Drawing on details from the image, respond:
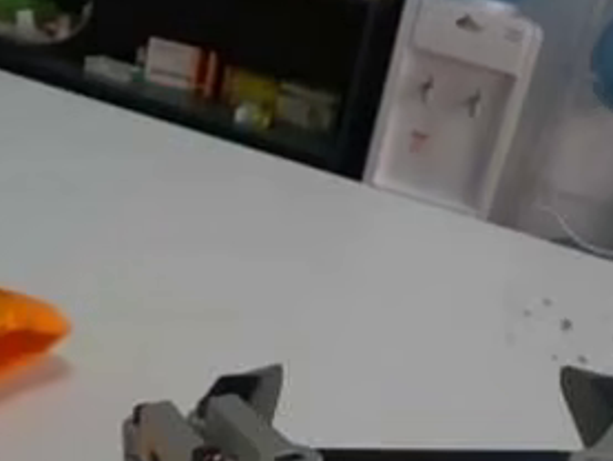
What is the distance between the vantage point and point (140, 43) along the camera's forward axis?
2.08 m

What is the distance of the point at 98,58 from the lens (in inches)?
76.97

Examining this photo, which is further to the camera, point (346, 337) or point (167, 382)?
point (346, 337)

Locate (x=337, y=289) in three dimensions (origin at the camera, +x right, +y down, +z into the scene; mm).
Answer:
(22, 39, 492)

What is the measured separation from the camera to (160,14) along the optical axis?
2028 millimetres

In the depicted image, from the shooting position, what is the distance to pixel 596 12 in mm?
1435

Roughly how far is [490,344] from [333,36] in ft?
5.09

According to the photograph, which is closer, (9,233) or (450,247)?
(9,233)

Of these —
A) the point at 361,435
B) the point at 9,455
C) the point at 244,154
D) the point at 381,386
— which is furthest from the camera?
the point at 244,154

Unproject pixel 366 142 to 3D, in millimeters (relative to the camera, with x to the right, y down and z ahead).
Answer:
(159, -227, 1875)

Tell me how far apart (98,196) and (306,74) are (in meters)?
1.47

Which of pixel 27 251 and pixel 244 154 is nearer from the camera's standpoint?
pixel 27 251

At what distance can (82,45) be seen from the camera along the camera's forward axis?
6.844ft

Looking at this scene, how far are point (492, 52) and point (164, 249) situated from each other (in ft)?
3.76

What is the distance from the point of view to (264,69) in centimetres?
199.2

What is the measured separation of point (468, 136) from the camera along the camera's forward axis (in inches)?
62.37

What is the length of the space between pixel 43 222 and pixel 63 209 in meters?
0.02

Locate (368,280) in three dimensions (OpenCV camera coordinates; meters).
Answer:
(0.045, 0.035, 0.513)

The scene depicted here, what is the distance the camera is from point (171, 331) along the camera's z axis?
41.8 cm

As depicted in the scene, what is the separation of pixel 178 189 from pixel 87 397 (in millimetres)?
255

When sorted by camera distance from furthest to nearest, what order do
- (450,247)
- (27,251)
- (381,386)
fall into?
(450,247), (27,251), (381,386)

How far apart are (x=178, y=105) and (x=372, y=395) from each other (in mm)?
1576

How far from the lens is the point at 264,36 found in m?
1.96
